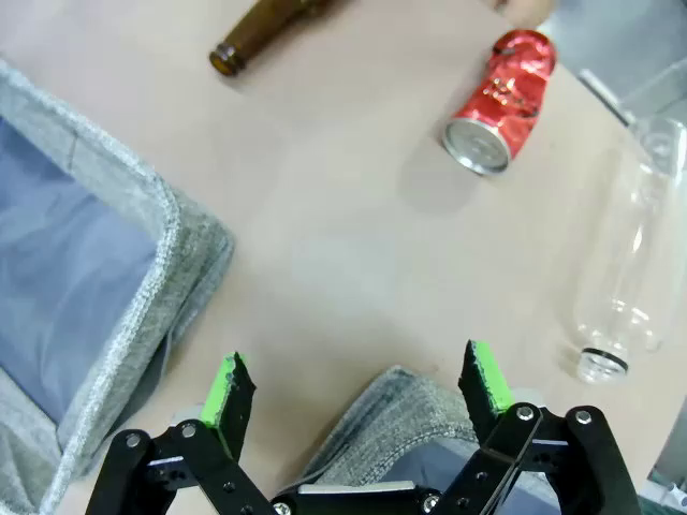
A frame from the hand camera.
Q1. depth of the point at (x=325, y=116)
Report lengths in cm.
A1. The camera is 20.1 cm from the point at (x=325, y=116).

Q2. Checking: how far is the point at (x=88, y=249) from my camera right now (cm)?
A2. The point at (x=88, y=249) sits about 19.6 cm away.

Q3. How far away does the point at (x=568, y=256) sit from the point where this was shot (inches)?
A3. Roughly 7.3 in.

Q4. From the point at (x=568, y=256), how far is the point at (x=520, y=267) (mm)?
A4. Roughly 31 mm in a straight line.

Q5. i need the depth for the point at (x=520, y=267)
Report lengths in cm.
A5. Roughly 18.6 cm from the viewpoint.

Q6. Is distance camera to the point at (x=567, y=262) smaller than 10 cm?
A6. no

